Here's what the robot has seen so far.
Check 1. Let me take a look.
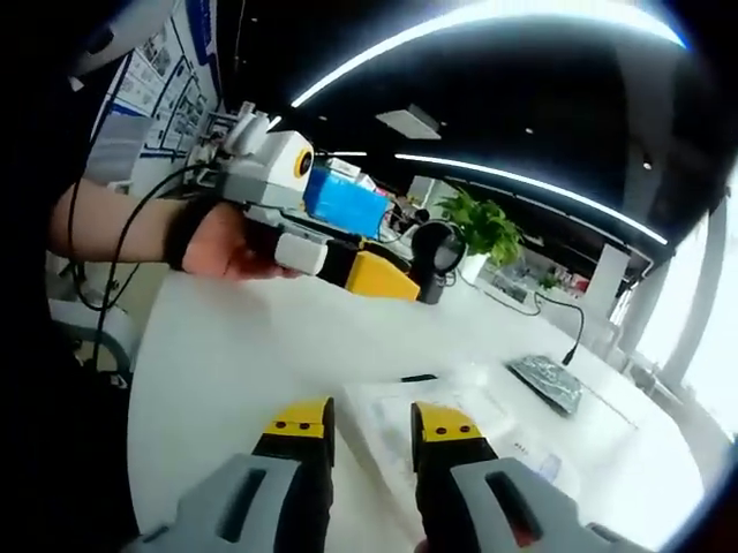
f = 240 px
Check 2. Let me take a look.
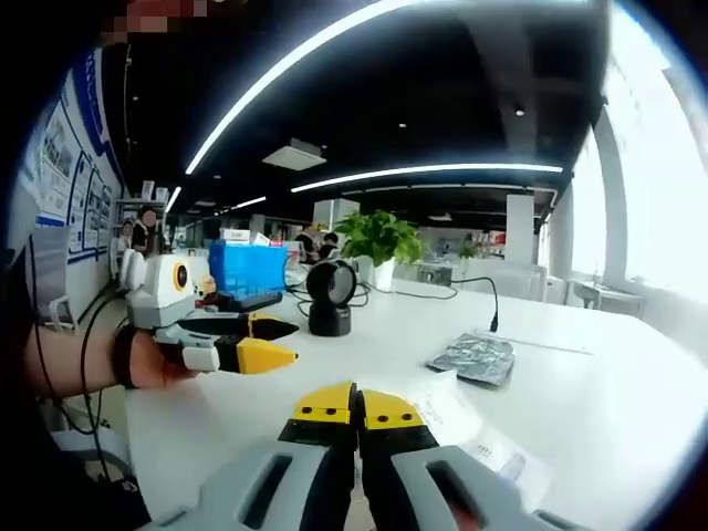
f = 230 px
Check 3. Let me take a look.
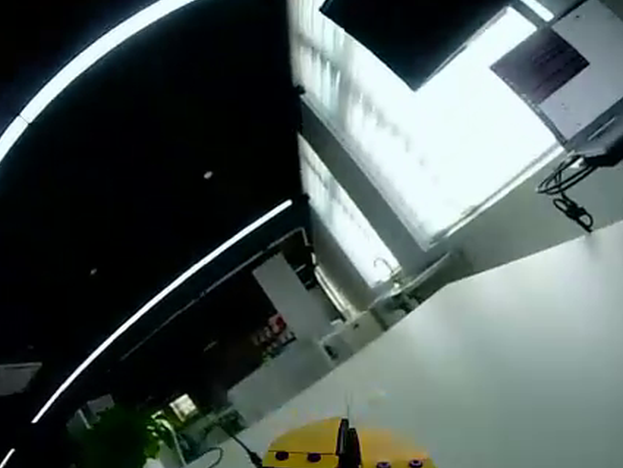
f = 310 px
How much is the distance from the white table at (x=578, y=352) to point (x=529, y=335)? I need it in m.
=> 0.097 meters
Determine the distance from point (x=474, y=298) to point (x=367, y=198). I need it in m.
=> 2.114 meters
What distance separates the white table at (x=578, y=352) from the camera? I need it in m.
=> 0.180 meters
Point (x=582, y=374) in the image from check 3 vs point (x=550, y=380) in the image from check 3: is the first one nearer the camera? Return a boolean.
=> True
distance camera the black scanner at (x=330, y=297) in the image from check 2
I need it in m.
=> 0.402 meters
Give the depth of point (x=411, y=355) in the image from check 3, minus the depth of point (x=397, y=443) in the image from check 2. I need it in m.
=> 0.482 meters
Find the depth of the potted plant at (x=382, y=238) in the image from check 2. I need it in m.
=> 0.868 meters
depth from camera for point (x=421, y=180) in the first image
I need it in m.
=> 5.289 meters
